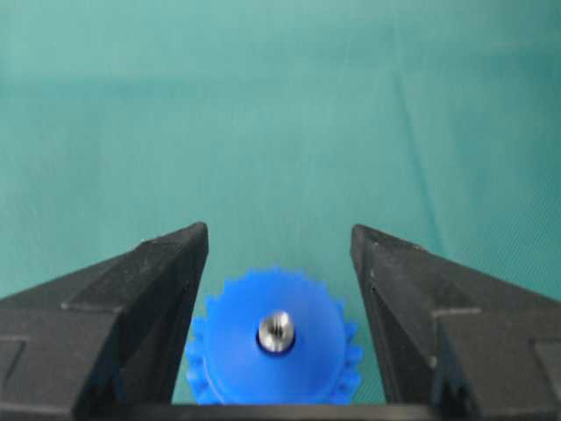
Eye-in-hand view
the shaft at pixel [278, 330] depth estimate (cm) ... 19.3
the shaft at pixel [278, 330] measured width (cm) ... 1.2
